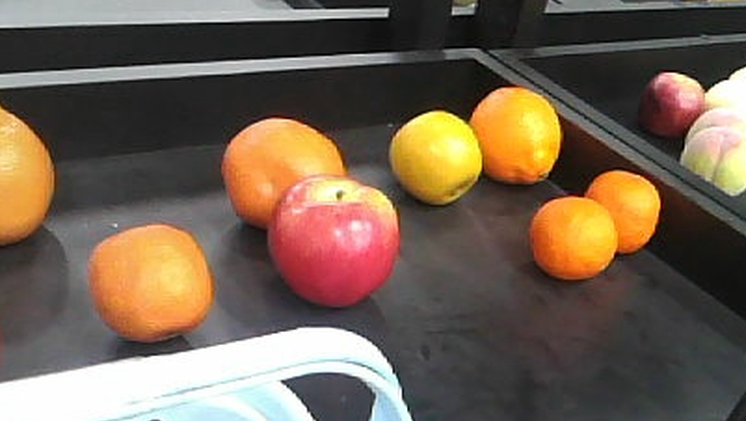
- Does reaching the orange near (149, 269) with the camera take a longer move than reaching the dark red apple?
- no
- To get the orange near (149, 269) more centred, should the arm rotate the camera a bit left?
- yes
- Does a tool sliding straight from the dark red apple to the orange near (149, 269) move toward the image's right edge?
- no
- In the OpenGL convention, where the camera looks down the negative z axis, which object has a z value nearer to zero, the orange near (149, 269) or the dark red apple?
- the orange
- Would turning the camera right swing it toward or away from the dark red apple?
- toward
